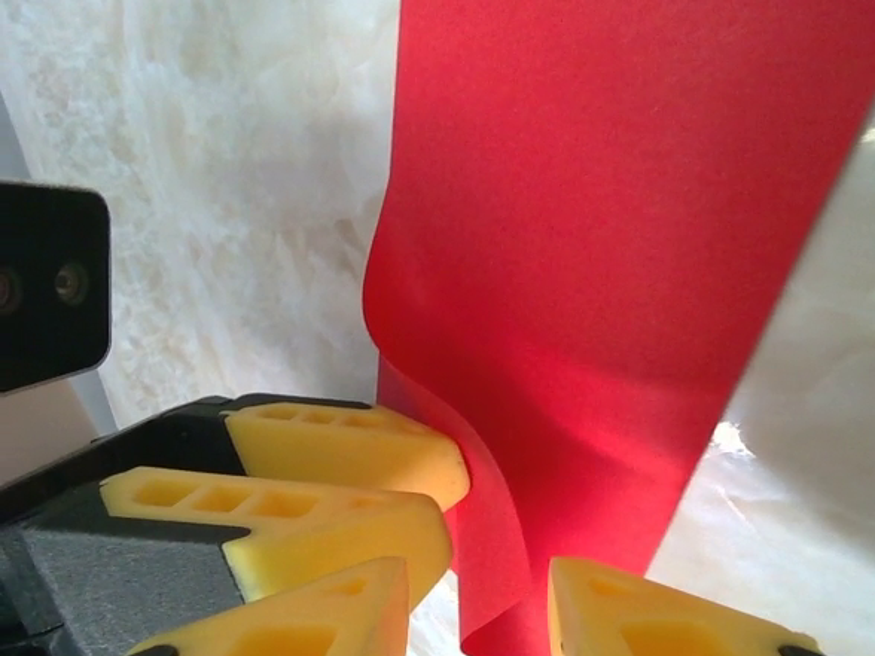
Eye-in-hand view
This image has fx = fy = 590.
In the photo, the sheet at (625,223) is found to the right of the gripper.
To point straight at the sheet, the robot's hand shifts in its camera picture up.
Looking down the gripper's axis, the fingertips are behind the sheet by 3.3 centimeters.
